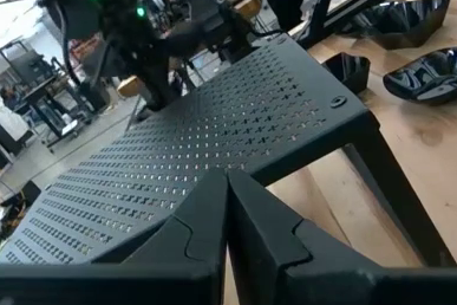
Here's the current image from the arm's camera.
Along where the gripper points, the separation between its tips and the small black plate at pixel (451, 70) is 27 cm.
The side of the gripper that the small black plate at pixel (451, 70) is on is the right.
